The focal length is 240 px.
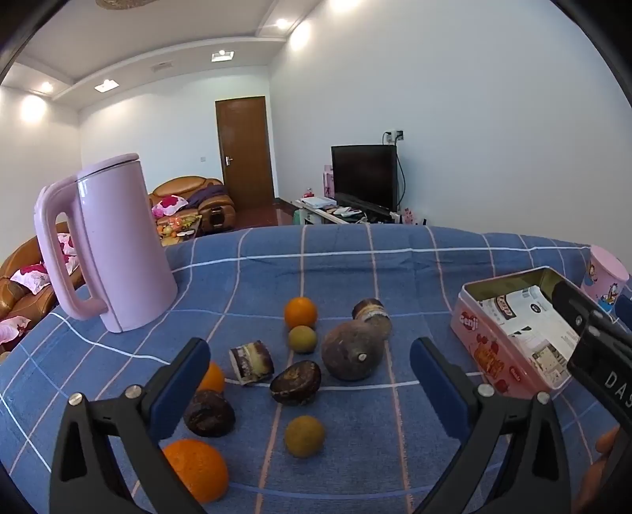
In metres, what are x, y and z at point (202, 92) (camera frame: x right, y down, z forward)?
(-1.828, -3.054, 3.015)

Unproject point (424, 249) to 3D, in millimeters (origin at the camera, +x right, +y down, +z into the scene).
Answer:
(153, -27, 293)

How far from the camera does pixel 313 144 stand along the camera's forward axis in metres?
2.56

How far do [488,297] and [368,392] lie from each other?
19.0 cm

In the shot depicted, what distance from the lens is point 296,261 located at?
31.3 cm

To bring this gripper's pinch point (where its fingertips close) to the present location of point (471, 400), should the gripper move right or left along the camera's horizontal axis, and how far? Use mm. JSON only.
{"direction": "right", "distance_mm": 51}

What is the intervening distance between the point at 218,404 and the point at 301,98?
129.16 inches

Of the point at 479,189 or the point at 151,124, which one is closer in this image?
the point at 479,189

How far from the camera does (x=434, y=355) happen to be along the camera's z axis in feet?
0.27

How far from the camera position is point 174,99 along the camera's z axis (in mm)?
2850

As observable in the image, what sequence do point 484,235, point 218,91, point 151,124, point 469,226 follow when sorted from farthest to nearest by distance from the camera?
point 218,91 → point 151,124 → point 469,226 → point 484,235

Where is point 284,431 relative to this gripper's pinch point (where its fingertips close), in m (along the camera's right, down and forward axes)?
(-0.016, 0.072, 0.005)

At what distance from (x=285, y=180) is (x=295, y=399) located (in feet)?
12.81

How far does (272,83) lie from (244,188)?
6.573 feet

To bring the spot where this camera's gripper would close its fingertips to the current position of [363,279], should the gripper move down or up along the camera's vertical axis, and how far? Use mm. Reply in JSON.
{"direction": "up", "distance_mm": 24}

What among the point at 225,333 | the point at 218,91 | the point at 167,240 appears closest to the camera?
the point at 225,333

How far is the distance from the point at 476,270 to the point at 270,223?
3.19 meters

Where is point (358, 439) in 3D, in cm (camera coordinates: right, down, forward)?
(3.5, 11.7, 13.5)

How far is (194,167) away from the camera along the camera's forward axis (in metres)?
3.49

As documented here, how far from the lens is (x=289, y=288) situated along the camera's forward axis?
30.1cm

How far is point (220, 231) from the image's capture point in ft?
10.03

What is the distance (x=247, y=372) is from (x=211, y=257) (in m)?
0.22

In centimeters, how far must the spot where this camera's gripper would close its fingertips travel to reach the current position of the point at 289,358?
9.7

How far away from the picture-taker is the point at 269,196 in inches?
168.46

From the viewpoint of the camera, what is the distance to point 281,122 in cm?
332.6

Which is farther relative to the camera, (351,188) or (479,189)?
(351,188)

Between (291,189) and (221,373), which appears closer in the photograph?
(221,373)
